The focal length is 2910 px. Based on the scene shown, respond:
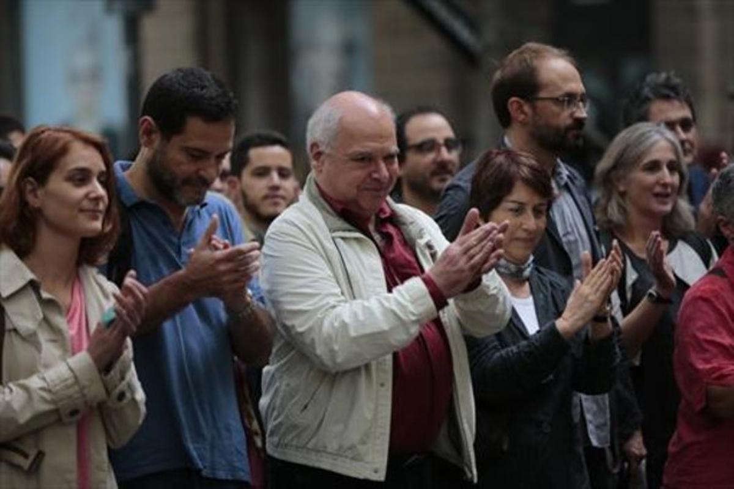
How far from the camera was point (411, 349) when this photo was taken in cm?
1008

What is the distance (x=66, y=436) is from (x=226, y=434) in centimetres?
112

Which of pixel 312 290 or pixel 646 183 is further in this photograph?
pixel 646 183

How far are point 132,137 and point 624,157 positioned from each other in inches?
701

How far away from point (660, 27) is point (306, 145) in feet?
78.4

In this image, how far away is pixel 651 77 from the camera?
627 inches

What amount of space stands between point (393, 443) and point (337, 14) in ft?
90.1

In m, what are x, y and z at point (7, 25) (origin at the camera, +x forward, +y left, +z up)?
(36.79, 4.55, 2.76)

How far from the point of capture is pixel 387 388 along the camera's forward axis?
983 centimetres

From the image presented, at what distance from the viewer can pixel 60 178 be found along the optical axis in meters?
9.22

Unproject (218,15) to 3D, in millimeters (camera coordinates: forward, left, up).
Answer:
(37129, 1901, 2923)

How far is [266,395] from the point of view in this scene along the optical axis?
1035cm

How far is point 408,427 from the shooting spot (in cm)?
1001

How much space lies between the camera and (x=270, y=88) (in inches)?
1487

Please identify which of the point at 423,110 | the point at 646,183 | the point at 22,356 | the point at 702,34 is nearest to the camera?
the point at 22,356

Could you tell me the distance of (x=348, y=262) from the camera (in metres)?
10.0

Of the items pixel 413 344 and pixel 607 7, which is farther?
pixel 607 7

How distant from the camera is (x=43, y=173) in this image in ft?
30.2

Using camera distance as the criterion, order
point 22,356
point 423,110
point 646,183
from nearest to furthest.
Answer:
1. point 22,356
2. point 646,183
3. point 423,110

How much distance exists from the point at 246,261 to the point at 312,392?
26.4 inches

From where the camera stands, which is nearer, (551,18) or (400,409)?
(400,409)

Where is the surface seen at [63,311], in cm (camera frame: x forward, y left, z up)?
(913, 95, -21)

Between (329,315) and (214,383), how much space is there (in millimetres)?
634
